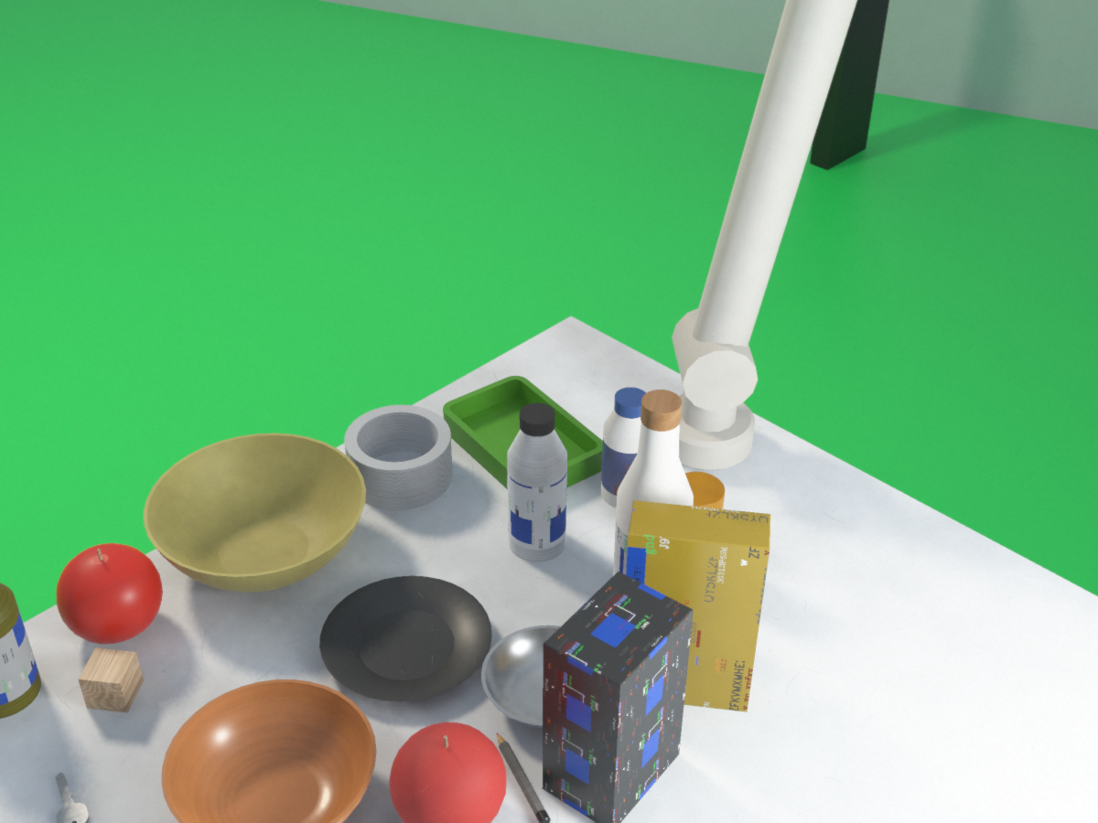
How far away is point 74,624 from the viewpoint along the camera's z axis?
1.094 m

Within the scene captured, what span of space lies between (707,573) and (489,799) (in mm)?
222

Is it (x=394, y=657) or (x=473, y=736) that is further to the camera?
(x=394, y=657)

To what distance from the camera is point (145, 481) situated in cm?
259.8

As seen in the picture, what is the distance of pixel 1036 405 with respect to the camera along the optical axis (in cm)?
280.8

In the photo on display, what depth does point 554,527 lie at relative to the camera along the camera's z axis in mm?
1195

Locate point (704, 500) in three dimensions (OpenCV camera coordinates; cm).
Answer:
(13.0, 7.5, 114.9)

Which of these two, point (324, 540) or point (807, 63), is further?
point (324, 540)

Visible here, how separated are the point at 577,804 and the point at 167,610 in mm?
401

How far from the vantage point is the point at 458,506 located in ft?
4.177

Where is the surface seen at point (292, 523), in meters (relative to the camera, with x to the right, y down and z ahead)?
(-0.234, 0.102, 1.246)

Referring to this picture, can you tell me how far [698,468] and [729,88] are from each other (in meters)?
2.957

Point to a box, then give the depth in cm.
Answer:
(710, 583), 100.0 cm

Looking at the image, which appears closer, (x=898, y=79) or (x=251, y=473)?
(x=251, y=473)

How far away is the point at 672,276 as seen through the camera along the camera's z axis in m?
3.205

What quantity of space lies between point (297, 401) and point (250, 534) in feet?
5.228

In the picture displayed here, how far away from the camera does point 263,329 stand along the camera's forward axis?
301.6 centimetres

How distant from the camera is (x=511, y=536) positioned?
1.214 m
